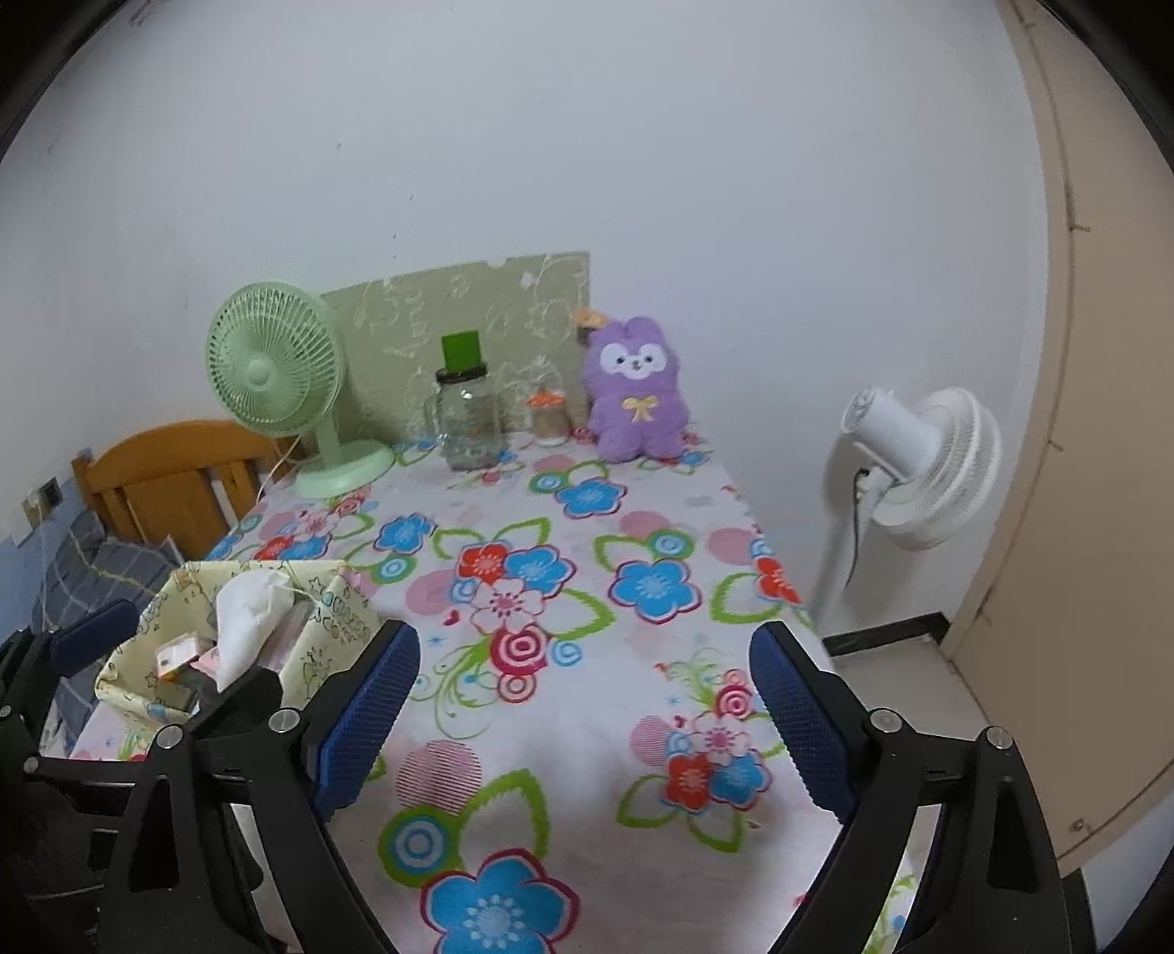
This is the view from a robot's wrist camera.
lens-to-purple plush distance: 0.594 meters.
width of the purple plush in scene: 0.120 meters.
